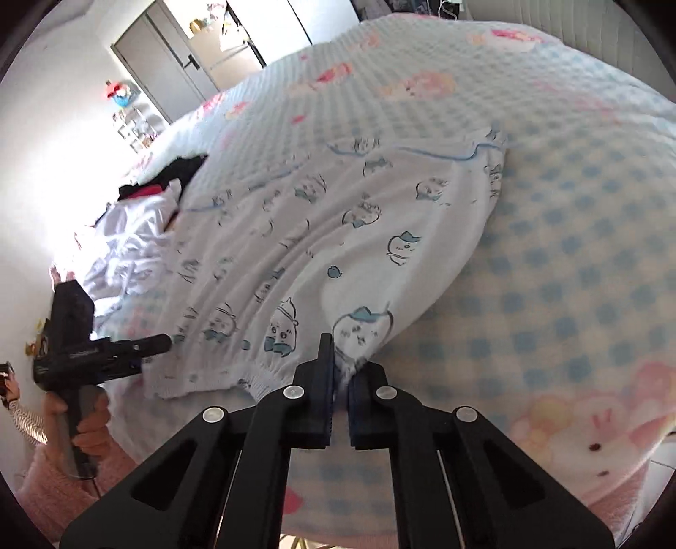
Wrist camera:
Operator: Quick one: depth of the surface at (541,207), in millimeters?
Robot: 159 millimetres
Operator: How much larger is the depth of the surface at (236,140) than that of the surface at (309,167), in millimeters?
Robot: 215 millimetres
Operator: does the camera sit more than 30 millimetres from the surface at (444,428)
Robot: Yes
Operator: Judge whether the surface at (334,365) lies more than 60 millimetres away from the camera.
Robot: Yes
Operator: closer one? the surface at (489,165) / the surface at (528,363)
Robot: The surface at (528,363)
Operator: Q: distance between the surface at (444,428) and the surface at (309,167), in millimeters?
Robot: 343 millimetres
